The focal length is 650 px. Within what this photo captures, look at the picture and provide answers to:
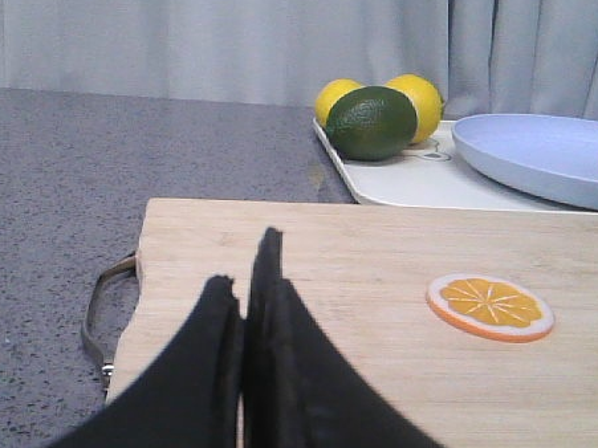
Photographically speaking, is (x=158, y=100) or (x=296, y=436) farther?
(x=158, y=100)

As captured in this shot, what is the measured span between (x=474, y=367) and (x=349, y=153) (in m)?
0.311

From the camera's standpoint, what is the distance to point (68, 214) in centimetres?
41.4

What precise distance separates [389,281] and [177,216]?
13.3cm

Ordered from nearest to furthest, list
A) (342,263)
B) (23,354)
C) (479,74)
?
(23,354) < (342,263) < (479,74)

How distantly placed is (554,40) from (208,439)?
2.744ft

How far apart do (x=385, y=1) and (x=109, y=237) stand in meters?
0.504

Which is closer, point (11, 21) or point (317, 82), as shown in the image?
point (11, 21)

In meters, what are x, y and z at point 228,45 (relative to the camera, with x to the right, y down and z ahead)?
(-0.081, -0.207, 0.739)

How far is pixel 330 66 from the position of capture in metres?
0.774

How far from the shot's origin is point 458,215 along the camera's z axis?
1.440 ft

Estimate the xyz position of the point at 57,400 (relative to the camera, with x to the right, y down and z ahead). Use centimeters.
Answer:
(-9.2, 6.8, 25.1)

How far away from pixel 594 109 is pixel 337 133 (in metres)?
0.448

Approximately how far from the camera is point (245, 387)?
10.8 centimetres

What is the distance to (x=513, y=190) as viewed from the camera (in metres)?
0.539

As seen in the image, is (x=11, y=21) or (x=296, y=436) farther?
(x=11, y=21)

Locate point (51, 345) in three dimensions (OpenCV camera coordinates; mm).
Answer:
(-108, 53, 283)

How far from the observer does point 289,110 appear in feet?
2.469

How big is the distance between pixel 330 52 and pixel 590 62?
0.324 m

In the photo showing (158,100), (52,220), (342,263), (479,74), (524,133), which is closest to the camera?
(342,263)

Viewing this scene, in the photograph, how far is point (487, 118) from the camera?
655mm

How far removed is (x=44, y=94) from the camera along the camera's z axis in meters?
0.715

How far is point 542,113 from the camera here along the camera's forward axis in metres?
0.840
